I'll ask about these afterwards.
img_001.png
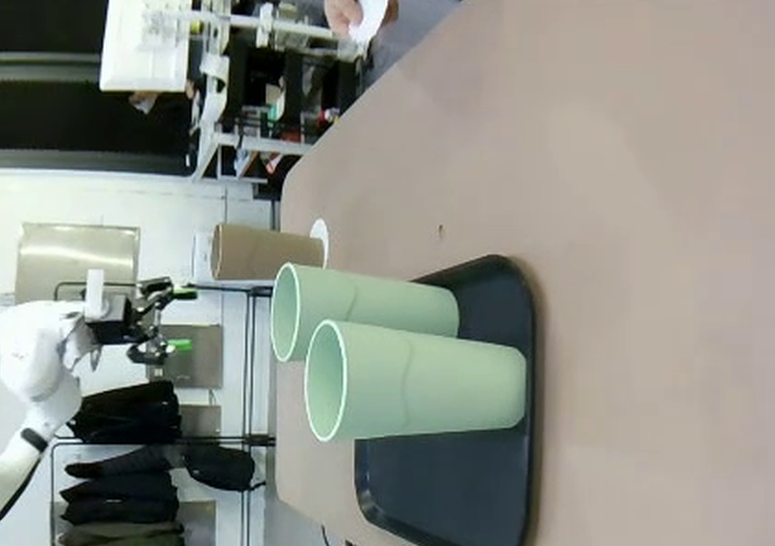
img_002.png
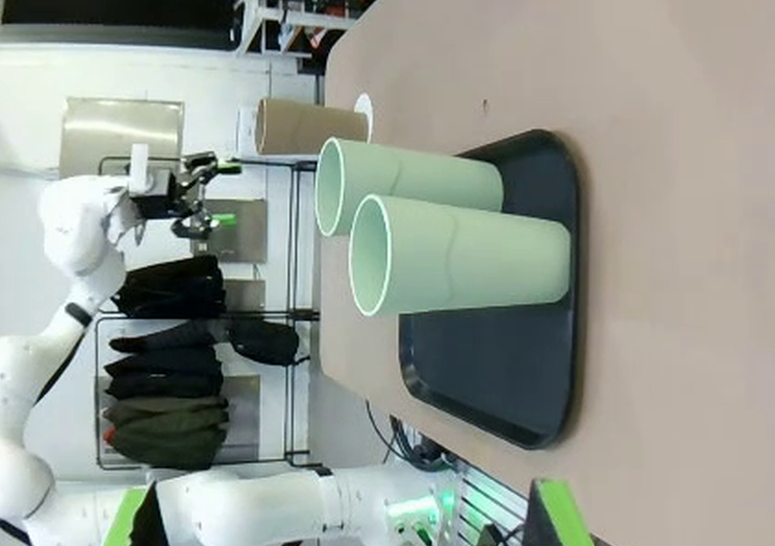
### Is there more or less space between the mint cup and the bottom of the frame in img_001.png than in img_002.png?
less

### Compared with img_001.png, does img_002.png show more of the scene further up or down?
down

